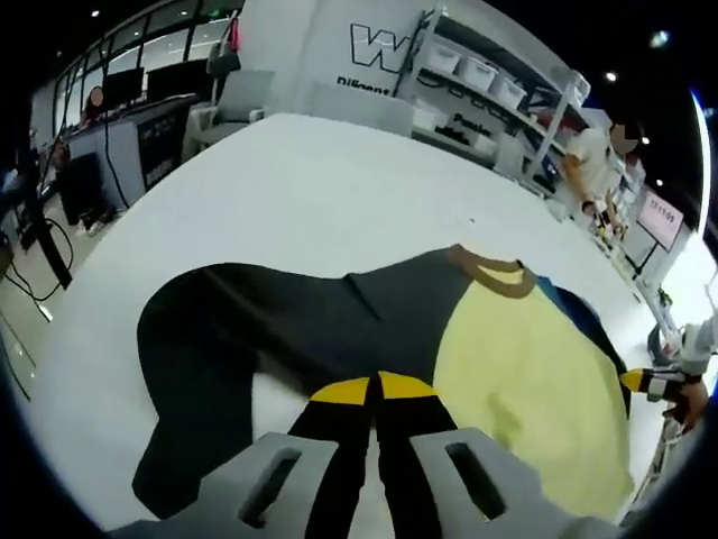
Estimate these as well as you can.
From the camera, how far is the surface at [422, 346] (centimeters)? ~15.9cm.
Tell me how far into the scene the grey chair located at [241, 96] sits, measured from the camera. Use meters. ~1.338m.
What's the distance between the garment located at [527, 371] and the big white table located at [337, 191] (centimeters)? ~30.3cm.
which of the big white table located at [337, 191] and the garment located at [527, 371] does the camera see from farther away The big white table.
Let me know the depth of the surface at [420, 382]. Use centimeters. ~9.7cm.
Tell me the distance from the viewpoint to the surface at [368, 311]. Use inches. ~6.7in.
